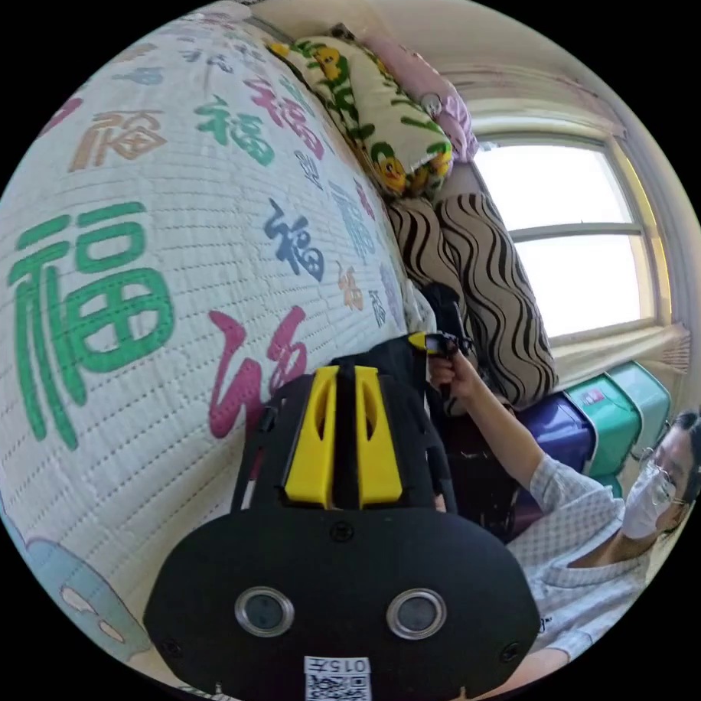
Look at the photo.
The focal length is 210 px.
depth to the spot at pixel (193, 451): 3.7in
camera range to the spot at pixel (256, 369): 5.8in
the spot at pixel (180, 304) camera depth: 4.1in
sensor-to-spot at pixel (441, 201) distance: 36.5in
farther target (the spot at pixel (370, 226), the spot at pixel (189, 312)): The spot at pixel (370, 226)
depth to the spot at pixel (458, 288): 37.8in
